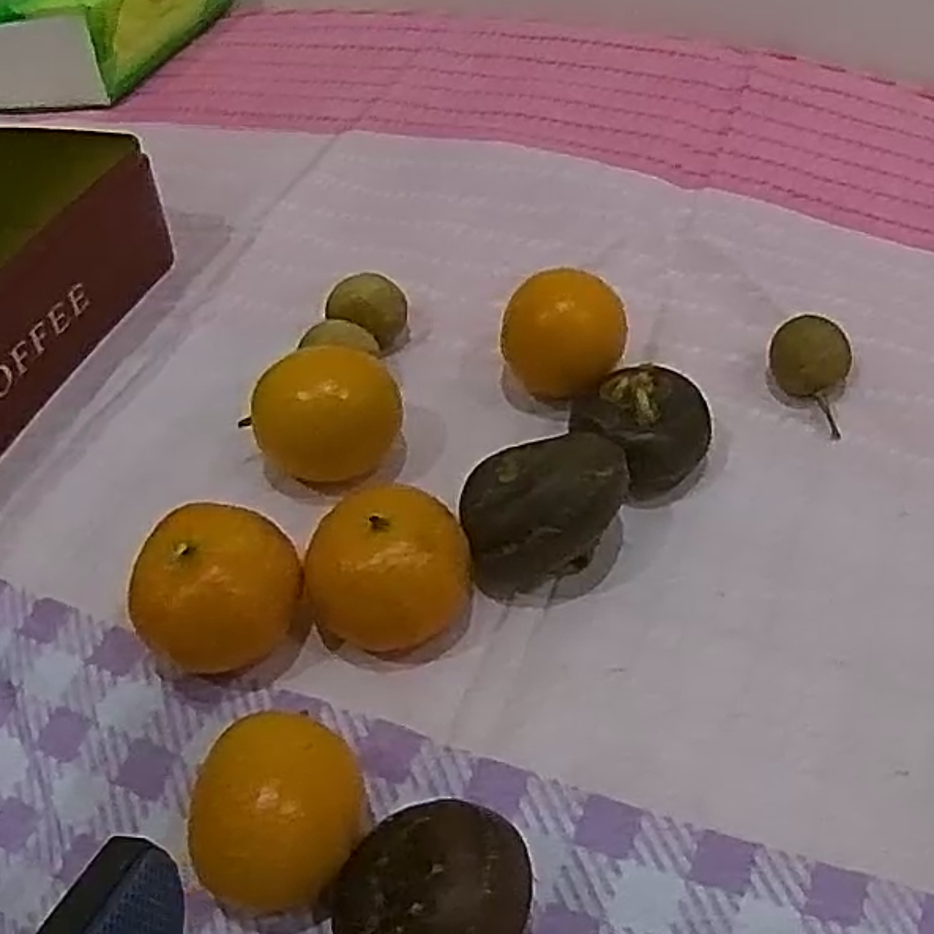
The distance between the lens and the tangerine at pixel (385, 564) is 8 inches.
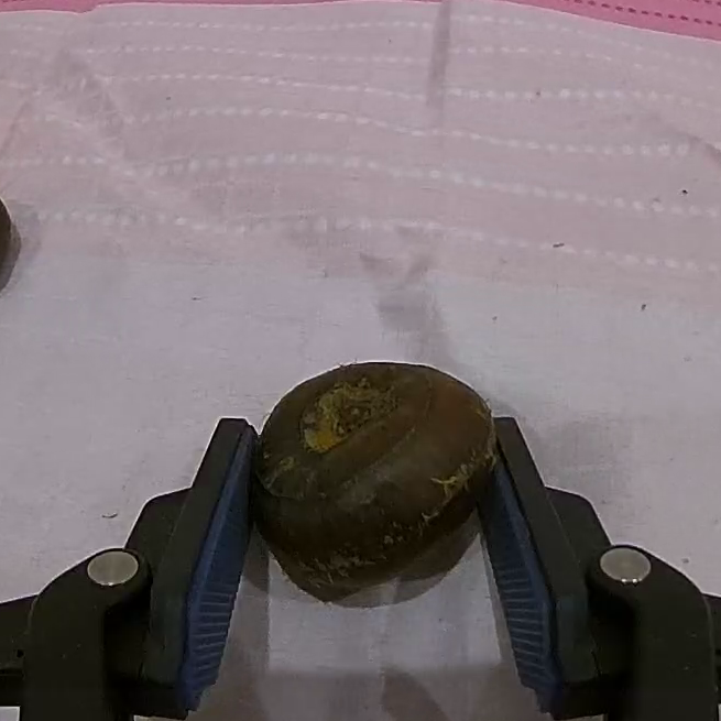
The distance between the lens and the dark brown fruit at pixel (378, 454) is 4 inches.
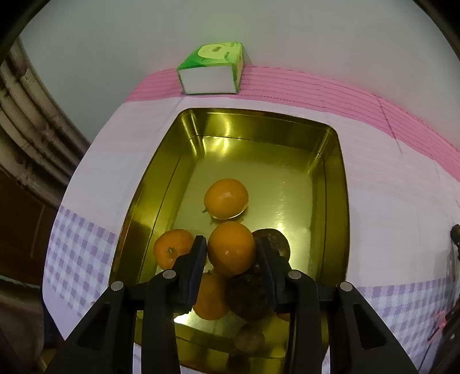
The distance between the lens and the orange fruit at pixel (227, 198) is 6 inches.
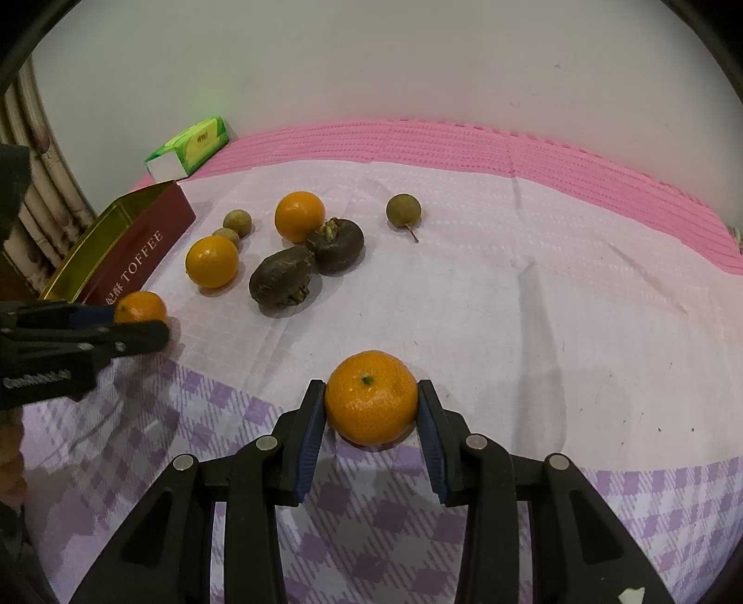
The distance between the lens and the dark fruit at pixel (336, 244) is 6 inches.
